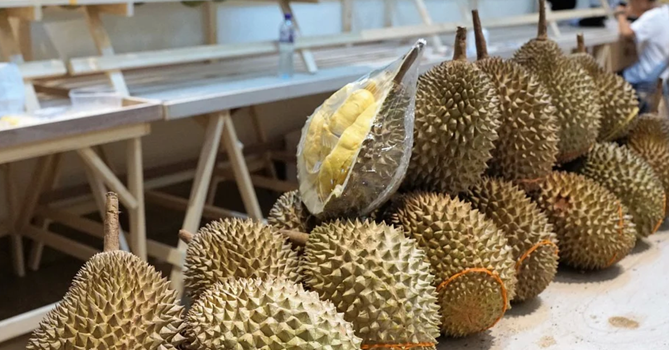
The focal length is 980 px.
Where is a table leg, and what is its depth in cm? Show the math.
Location: (199, 189)
Endpoints: (175, 290), (219, 113)
Apparent size = sqrt((219 - 175)**2 + (290 - 113)**2) = 182 px
Actual size ~ 49.4 cm
Depth = focal length * actual size / apparent size = 980 * 49.4 / 182 = 266.0 cm
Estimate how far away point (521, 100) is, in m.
1.824
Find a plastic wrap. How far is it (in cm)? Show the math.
Location: (360, 141)
Endpoints: (317, 215), (421, 39)
Apparent size = sqrt((421 - 317)**2 + (215 - 39)**2) = 204 px
Actual size ~ 32.8 cm
Depth = focal length * actual size / apparent size = 980 * 32.8 / 204 = 157.6 cm
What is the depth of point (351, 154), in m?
1.532
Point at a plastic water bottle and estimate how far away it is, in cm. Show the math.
Location: (286, 47)
Endpoints: (285, 77), (287, 13)
Apparent size = sqrt((287 - 285)**2 + (77 - 13)**2) = 64 px
Actual size ~ 19.1 cm
Depth = focal length * actual size / apparent size = 980 * 19.1 / 64 = 292.5 cm
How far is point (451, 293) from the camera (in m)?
1.585
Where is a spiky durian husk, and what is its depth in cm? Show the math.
Location: (458, 258)
Endpoints: (422, 193), (495, 321)
Apparent size = sqrt((495 - 422)**2 + (321 - 193)**2) = 147 px
Actual size ~ 24.4 cm
Depth = focal length * actual size / apparent size = 980 * 24.4 / 147 = 162.7 cm
